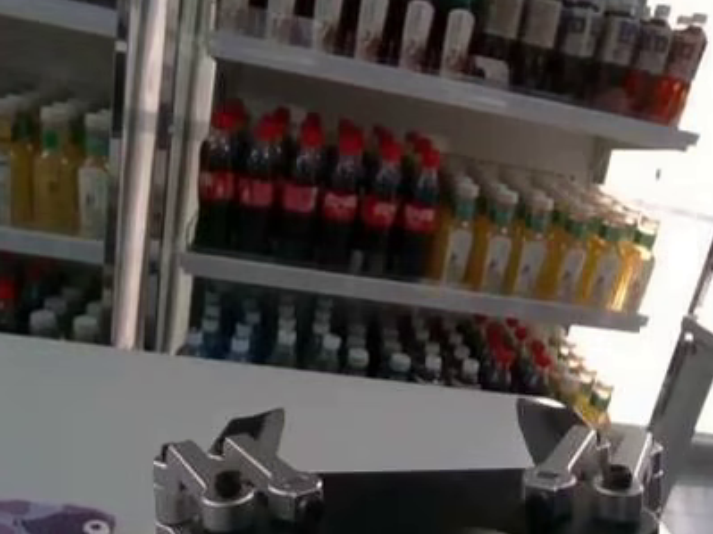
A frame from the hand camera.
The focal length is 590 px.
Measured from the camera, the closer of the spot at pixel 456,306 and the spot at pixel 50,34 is the spot at pixel 456,306.
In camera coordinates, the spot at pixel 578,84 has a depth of 1045 mm.
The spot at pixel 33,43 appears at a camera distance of 1244 mm.
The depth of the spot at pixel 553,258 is 1081 mm.
